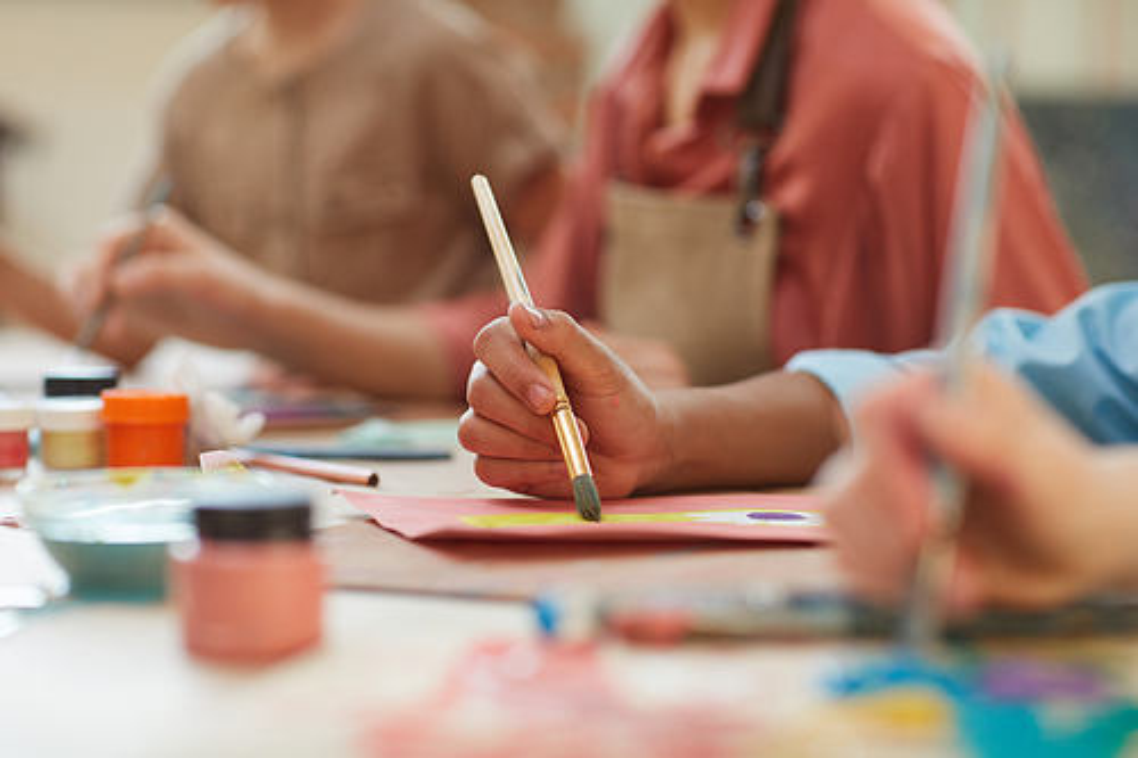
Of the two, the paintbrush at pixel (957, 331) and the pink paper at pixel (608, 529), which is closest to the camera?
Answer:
the paintbrush
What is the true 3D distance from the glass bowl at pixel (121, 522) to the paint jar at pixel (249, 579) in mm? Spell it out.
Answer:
one hundred twenty-eight millimetres
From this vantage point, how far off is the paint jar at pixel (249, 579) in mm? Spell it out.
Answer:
six hundred four millimetres
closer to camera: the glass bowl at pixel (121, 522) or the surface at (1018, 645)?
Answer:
the surface at (1018, 645)
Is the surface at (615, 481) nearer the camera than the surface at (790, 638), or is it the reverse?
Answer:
the surface at (790, 638)
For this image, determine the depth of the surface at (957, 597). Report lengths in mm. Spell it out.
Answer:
five hundred ninety-two millimetres
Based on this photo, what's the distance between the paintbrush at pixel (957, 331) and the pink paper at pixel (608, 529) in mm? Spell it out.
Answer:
two hundred thirty millimetres
